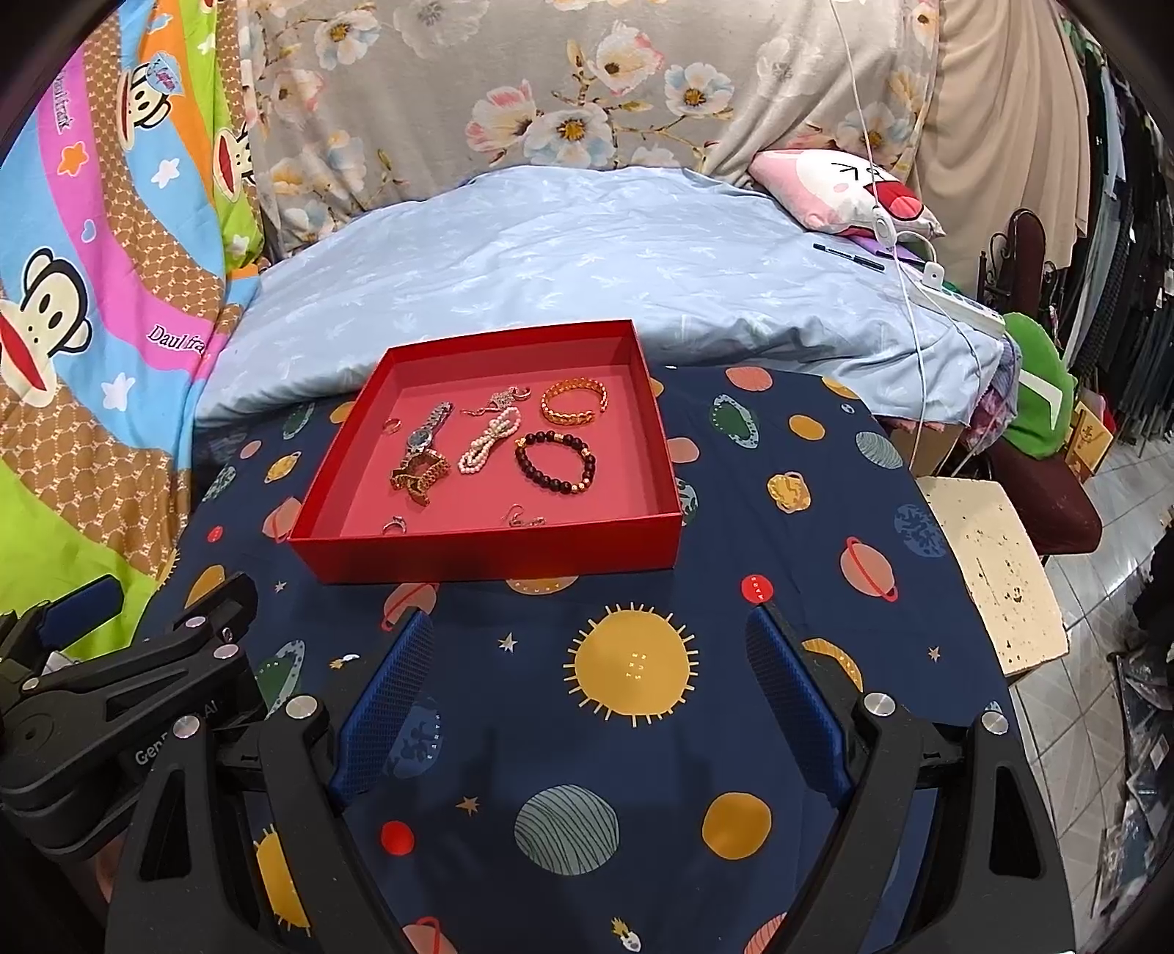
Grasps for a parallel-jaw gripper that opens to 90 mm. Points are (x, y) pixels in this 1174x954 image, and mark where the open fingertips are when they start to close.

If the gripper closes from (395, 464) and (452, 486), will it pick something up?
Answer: Yes

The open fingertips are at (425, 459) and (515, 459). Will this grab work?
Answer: No

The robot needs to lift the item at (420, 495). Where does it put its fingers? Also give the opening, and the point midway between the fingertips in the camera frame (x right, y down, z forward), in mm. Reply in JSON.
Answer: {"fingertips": [[390, 519], [446, 445]], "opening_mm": 82, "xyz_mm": [-131, -11, 332]}

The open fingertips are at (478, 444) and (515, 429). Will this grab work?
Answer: No

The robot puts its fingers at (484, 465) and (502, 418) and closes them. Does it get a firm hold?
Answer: No

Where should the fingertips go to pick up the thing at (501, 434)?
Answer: [[468, 429], [520, 452]]

